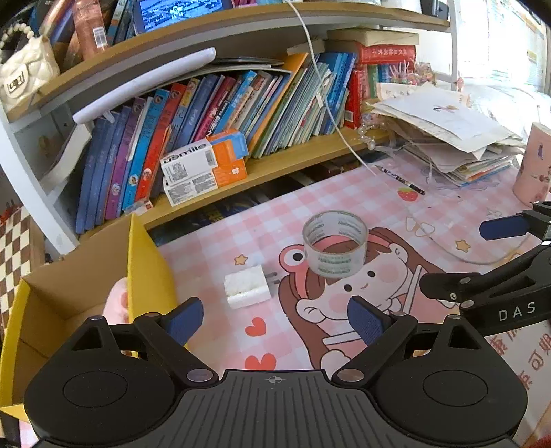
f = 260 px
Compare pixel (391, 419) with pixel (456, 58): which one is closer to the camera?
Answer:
pixel (391, 419)
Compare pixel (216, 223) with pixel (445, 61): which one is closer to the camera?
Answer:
pixel (216, 223)
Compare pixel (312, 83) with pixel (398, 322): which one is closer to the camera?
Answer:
pixel (398, 322)
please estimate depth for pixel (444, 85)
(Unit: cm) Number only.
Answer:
47.9
